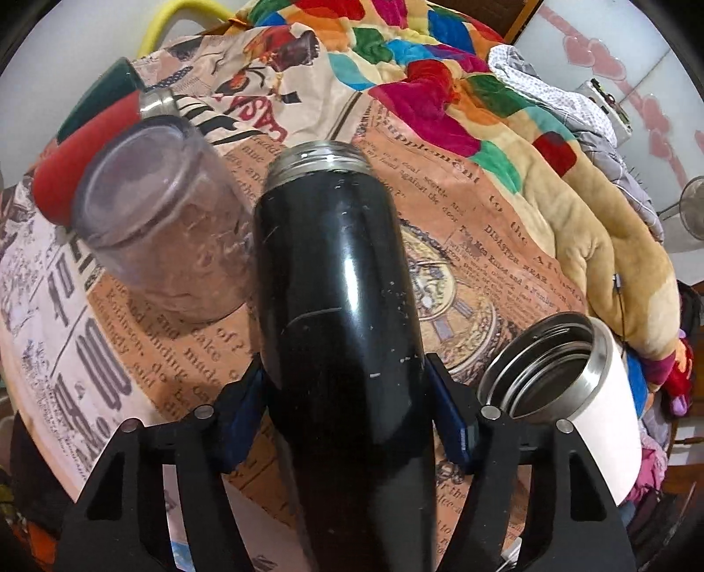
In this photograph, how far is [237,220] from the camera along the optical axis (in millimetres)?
99

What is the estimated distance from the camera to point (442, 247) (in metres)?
0.267

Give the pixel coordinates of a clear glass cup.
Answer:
(163, 220)

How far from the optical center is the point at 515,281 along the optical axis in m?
0.264

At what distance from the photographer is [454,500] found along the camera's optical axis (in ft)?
0.395

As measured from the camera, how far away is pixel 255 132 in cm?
16.3

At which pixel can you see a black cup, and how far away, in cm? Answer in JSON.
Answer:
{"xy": [339, 299], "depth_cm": 8.4}

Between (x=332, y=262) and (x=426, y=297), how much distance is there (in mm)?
79

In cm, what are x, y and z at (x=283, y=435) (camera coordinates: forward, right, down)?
(8.5, -2.1, 5.1)

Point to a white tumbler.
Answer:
[585,405]

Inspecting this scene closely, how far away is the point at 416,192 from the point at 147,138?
24.9 centimetres

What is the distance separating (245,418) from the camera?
79 mm

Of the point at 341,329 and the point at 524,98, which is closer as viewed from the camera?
the point at 341,329

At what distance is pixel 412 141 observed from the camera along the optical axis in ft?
0.908

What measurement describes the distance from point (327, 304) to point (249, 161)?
4.95 inches

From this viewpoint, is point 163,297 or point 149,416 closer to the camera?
point 163,297

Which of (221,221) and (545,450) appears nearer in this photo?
(545,450)

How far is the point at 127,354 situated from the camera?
11.8 cm

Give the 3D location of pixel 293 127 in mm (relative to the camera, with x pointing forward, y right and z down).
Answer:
(267, -56, -187)

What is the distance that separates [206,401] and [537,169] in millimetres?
486
